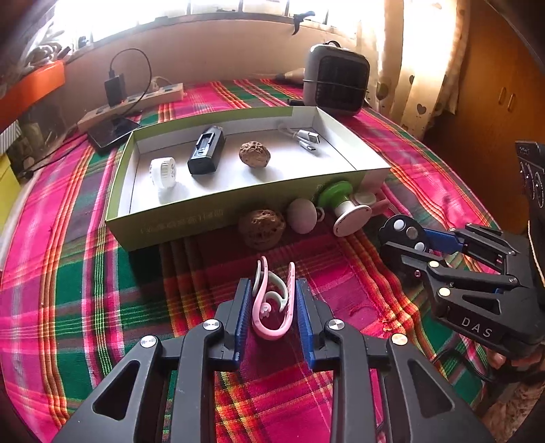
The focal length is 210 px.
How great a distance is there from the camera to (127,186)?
155 mm

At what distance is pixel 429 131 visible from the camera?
0.73 m

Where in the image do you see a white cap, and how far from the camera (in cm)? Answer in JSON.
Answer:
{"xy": [164, 172], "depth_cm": 15.6}

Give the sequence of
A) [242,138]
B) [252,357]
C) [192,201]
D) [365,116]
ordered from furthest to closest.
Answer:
[365,116] > [242,138] > [192,201] > [252,357]

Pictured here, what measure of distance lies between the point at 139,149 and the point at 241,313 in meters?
0.23

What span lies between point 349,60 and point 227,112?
23.1 cm

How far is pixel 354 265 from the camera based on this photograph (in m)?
0.15

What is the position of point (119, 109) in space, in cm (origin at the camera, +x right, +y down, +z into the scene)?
(-31.2, -25.0, 28.9)

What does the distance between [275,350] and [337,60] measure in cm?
38.4

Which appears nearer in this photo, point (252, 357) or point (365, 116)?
point (252, 357)

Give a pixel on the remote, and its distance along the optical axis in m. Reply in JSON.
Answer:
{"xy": [405, 235], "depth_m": 0.146}

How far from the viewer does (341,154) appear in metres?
0.24

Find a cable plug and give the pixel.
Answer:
[309,136]

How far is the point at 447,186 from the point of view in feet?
0.80

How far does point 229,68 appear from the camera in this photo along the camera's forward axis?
0.44 metres

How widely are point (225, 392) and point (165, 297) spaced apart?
0.227 feet

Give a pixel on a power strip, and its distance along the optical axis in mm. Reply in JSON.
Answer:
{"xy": [165, 96], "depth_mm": 319}

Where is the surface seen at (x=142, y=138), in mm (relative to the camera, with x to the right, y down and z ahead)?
(-151, -108, 193)

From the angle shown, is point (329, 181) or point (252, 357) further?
point (329, 181)

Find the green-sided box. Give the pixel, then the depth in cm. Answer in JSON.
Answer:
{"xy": [177, 222], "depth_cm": 13.0}

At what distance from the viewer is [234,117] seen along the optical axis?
0.734 feet

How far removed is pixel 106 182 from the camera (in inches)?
7.01

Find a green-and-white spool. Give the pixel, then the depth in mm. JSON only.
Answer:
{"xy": [344, 208], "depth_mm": 151}
